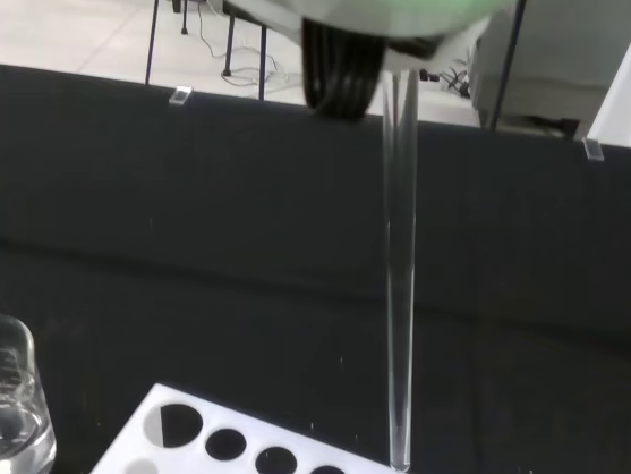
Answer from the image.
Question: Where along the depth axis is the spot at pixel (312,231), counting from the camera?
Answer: 656 millimeters.

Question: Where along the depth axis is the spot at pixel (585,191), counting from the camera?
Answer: 753 millimeters.

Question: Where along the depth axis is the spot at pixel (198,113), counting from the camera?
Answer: 823 millimeters.

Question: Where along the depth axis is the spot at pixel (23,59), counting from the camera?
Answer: 2516 millimeters.

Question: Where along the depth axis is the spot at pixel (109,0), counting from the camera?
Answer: 3037 millimeters.

